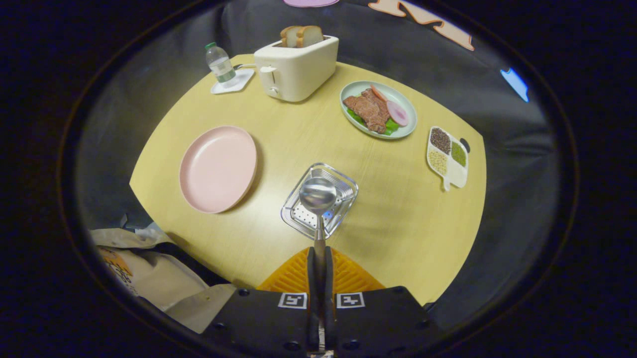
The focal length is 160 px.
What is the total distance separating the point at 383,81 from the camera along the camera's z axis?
0.396 metres

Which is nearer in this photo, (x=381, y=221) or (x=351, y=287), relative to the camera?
(x=351, y=287)

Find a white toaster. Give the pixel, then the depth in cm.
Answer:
[295, 69], 23.6 cm

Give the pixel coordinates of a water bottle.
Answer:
[220,64]

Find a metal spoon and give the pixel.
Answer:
(318, 194)

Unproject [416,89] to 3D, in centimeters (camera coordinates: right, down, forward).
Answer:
(36.6, -42.4, 44.1)

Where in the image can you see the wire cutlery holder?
(344, 196)

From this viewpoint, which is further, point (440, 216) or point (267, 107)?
point (267, 107)

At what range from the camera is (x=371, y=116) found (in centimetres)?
30.7

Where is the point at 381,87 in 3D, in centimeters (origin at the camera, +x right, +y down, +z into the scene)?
(16.9, -32.0, 35.9)

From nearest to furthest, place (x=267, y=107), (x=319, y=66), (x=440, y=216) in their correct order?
(x=319, y=66) → (x=440, y=216) → (x=267, y=107)

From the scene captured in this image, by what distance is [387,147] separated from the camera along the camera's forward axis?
0.343 m

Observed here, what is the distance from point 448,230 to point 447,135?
298 millimetres

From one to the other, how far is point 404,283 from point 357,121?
1.476 feet

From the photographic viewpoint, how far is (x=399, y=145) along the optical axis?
34.6cm

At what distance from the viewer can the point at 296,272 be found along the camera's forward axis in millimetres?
96

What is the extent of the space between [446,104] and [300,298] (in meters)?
0.742

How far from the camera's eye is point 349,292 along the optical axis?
0.238 ft

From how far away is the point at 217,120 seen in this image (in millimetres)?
344

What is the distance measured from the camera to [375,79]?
0.396m

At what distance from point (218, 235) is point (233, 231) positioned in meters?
0.045

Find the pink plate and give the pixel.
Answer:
(218, 167)
